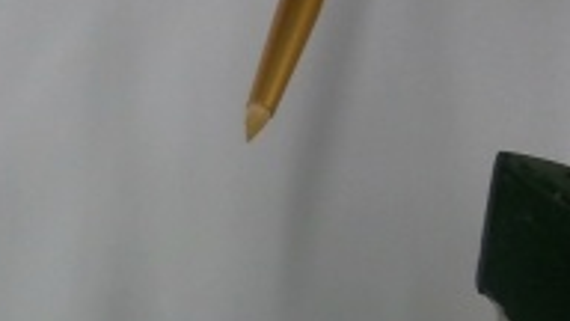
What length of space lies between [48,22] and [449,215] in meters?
0.136

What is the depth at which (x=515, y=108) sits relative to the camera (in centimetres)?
21.6

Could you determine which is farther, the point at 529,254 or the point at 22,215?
the point at 22,215

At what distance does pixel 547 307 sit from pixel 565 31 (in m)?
0.155

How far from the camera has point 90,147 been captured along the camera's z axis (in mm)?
187

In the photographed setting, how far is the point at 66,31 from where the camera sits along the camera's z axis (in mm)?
189

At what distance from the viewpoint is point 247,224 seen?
19.4 centimetres

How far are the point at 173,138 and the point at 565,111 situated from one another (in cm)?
12.3

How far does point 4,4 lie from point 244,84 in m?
0.079

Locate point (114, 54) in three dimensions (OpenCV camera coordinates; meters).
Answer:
(-0.052, -0.032, 0.191)

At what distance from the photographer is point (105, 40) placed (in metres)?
0.191

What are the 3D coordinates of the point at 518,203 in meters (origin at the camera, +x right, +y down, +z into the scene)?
(0.031, 0.006, 0.096)

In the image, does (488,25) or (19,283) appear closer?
(19,283)

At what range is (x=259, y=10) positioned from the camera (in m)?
0.202

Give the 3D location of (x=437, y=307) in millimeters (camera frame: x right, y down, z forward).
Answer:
(44, 43, 203)

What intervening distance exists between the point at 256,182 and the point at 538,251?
0.367 ft

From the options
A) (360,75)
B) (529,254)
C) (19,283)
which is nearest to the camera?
(529,254)

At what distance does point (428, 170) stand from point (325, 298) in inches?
1.98

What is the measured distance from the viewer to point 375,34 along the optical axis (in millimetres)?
209

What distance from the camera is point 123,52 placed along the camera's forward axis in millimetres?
192

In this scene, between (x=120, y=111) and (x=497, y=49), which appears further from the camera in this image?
(x=497, y=49)

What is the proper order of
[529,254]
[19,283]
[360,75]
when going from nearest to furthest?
[529,254] → [19,283] → [360,75]

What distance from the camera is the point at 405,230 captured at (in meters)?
0.204
